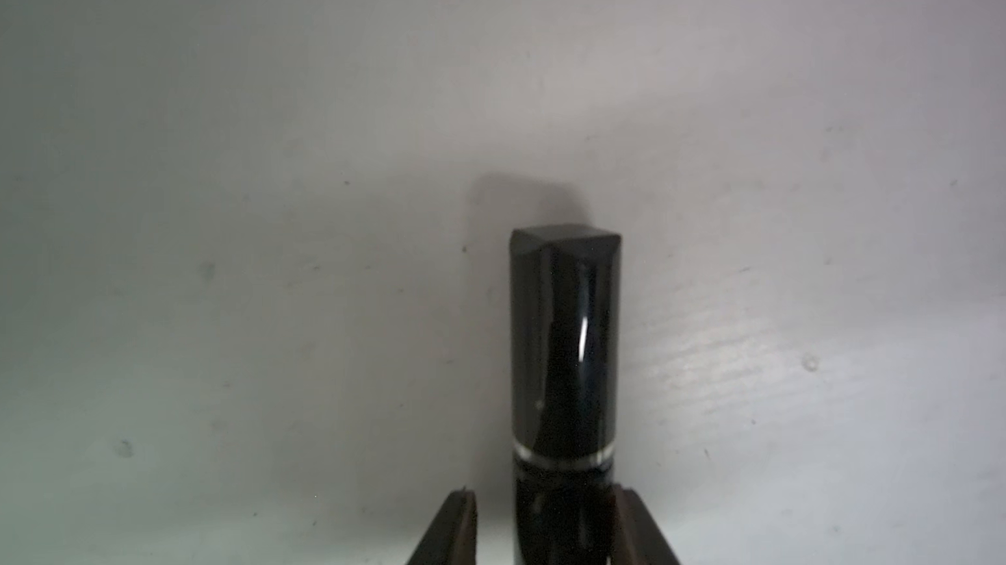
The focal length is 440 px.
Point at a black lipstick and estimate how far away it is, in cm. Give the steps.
Position in the image: (581, 403)
Opposite edges: (512, 430), (613, 433)
Span in the image = √((613 - 512)² + (433 - 430)²) = 101 px
Actual span ≈ 1.9 cm
Distance = focal length · actual span / span in the image = 440 · 1.9 / 101 = 8.3 cm
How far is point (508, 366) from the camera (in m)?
0.095
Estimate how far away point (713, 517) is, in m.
0.103
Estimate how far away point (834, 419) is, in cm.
9.7
